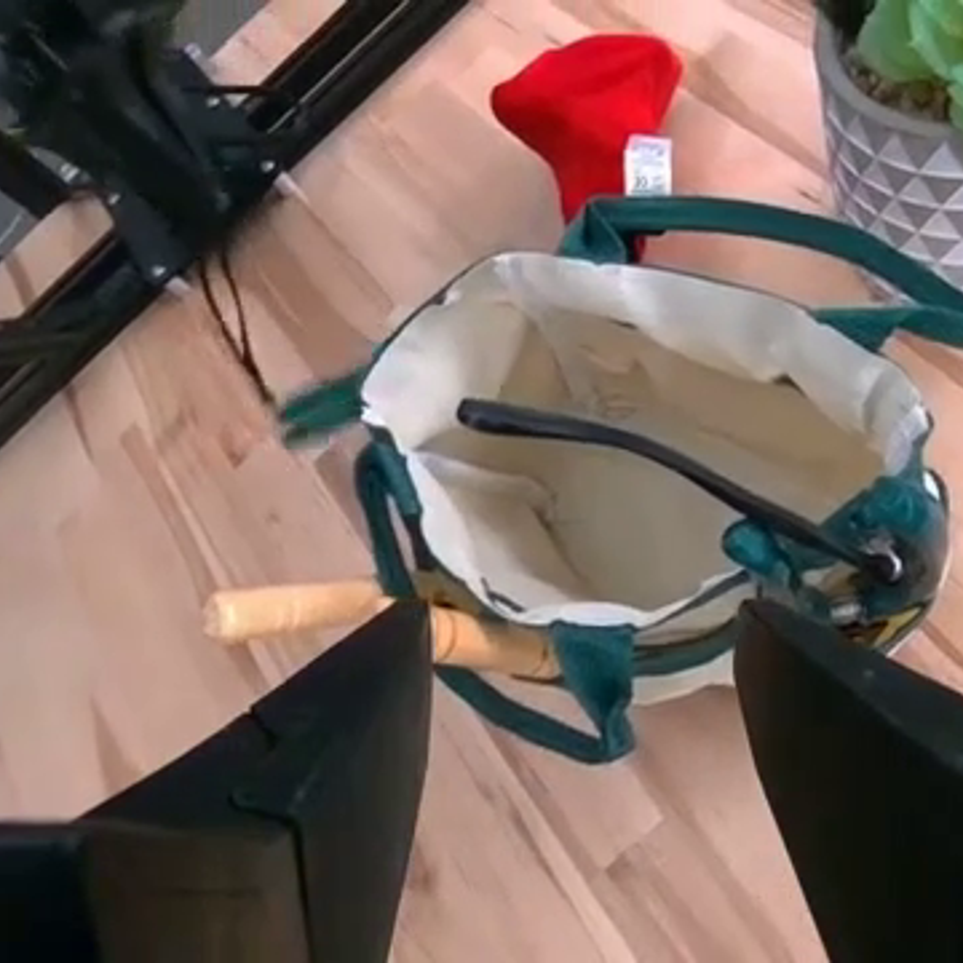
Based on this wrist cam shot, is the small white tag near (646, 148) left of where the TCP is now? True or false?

false

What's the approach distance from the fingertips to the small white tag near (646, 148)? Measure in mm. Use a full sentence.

Along where the gripper points, the separation between its tips and the small white tag near (646, 148) is 354 millimetres.

